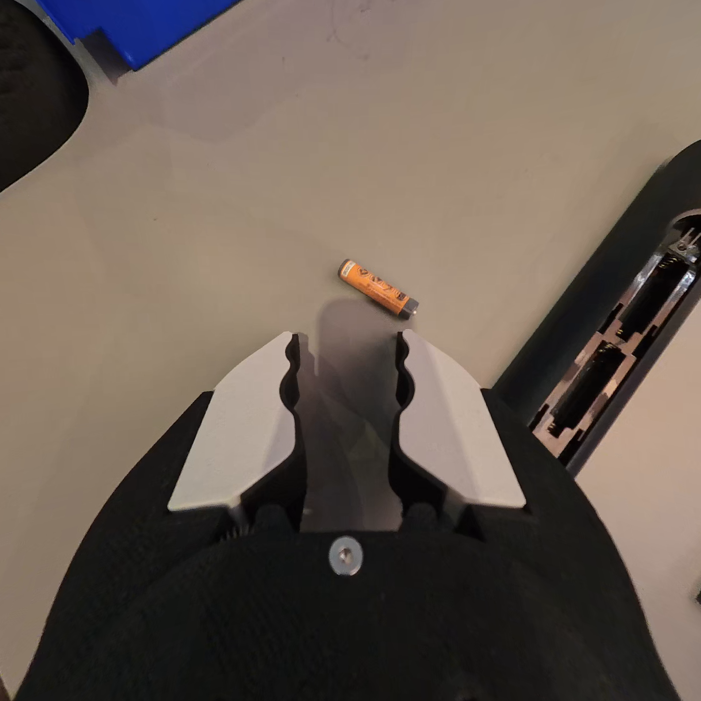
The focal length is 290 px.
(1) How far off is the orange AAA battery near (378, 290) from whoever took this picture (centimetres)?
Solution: 14.4 centimetres
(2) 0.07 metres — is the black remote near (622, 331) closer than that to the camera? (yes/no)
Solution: no
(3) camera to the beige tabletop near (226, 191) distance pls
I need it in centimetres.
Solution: 16.9 centimetres
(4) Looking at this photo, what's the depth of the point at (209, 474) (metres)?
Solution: 0.068 metres
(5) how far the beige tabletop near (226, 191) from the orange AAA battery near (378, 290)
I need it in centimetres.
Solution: 10.8 centimetres
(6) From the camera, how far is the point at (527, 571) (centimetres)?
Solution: 4.8 centimetres
